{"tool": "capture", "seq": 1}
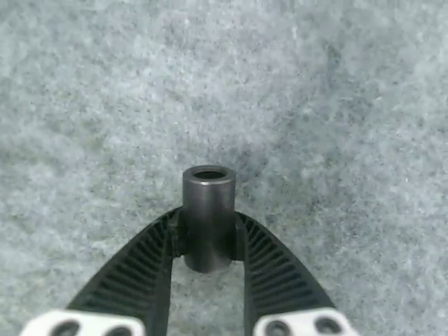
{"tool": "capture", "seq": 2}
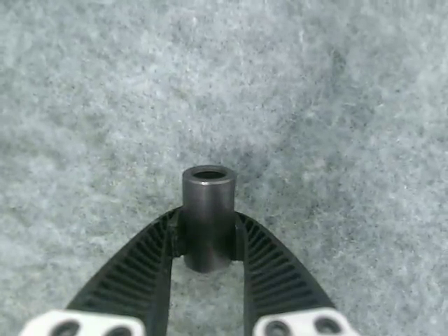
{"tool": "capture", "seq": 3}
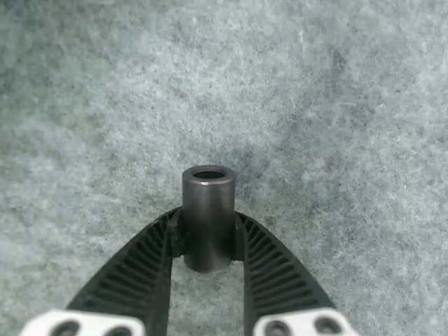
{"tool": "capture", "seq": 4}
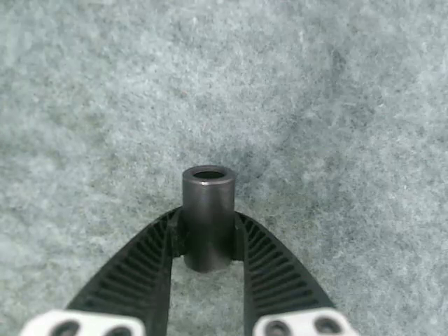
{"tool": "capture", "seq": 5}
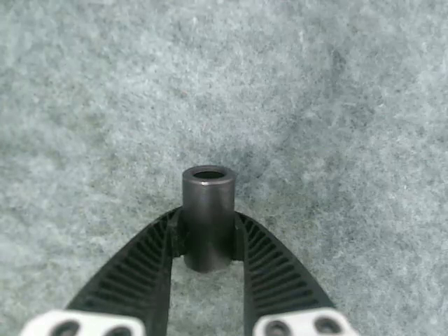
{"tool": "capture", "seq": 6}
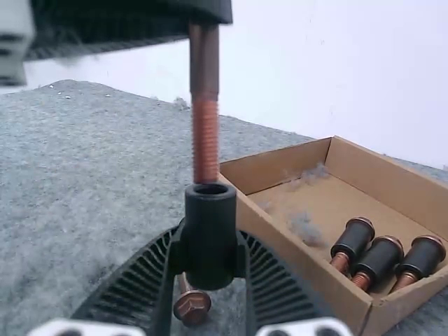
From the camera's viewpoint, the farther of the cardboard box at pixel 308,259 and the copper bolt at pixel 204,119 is the cardboard box.
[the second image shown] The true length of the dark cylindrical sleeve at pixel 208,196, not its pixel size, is 4cm.
